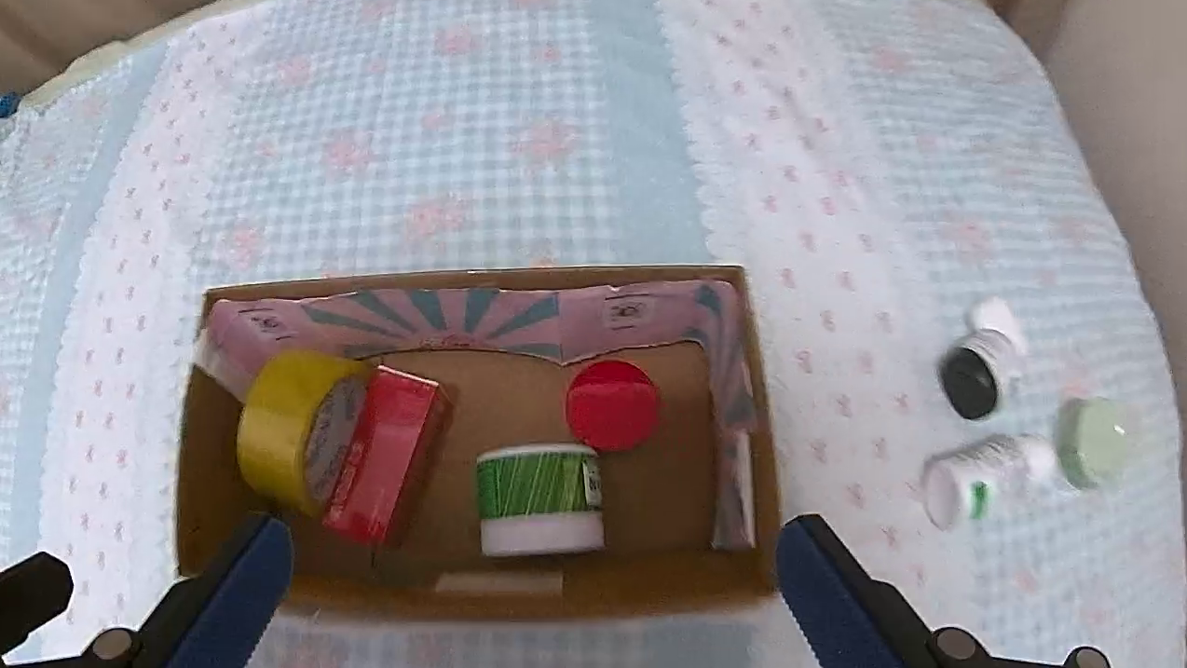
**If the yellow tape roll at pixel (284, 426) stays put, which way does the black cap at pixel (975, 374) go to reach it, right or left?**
Left.

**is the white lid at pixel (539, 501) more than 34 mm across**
Yes.

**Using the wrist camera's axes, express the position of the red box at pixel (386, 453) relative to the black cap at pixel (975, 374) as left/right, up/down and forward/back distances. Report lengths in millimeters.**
367 mm to the left; 42 mm down; 28 mm forward.

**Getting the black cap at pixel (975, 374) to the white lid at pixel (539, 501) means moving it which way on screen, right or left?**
Left.

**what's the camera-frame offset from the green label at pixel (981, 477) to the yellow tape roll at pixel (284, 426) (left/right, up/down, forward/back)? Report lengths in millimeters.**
401 mm to the left; 35 mm up; 28 mm forward.

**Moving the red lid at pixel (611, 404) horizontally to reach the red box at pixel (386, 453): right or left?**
Left.

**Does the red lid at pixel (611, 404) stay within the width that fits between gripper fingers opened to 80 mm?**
Yes.

